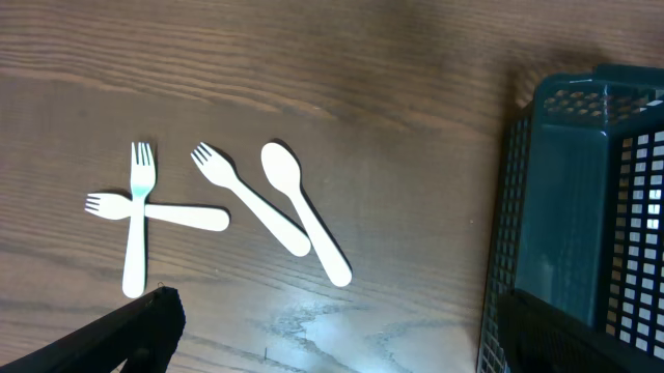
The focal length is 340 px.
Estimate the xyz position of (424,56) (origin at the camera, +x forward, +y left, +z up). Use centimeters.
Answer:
(34.9, -9.4, 13.6)

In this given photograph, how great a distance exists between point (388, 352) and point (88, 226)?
342mm

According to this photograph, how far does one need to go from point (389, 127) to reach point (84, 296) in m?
0.369

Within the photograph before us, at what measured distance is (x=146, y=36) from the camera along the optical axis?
369 mm

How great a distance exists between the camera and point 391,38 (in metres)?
0.352

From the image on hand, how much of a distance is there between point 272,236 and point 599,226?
1.060 ft

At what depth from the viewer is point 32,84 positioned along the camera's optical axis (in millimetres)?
372

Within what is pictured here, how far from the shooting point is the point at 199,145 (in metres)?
0.355

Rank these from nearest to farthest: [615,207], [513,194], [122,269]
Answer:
[513,194] → [615,207] → [122,269]

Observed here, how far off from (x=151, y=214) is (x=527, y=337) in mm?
362

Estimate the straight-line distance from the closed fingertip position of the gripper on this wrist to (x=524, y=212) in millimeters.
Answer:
217

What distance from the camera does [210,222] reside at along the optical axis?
348 millimetres

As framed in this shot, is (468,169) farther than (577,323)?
Yes

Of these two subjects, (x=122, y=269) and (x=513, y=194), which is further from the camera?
(x=122, y=269)

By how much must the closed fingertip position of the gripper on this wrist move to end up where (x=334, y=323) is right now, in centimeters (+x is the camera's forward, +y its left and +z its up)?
(24.4, -0.1, -10.4)

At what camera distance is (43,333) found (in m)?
0.356

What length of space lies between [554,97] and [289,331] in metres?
0.323

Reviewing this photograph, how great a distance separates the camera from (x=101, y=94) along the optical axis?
0.367 metres

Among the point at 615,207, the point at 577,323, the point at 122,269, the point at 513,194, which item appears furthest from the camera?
the point at 122,269

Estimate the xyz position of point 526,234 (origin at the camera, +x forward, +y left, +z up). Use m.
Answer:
(0.255, -0.146, -0.036)

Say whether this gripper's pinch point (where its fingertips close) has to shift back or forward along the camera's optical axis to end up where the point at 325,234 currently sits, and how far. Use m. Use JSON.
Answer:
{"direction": "forward", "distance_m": 0.245}

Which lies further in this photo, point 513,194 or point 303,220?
point 303,220

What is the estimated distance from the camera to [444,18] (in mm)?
350

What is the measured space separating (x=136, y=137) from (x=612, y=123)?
0.479 m

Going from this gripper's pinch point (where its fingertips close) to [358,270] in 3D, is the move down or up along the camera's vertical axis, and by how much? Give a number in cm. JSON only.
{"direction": "down", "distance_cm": 5.1}

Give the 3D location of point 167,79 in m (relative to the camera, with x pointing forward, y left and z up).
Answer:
(0.364, 0.182, 0.118)

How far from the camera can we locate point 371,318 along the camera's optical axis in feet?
1.106
